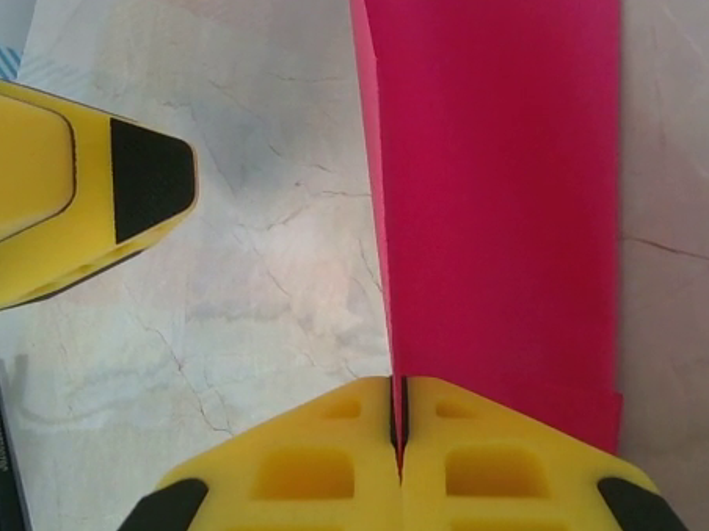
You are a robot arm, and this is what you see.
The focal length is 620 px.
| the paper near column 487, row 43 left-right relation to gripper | right |
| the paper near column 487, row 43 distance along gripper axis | 5.9 cm |
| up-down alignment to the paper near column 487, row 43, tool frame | 4.1 cm up |
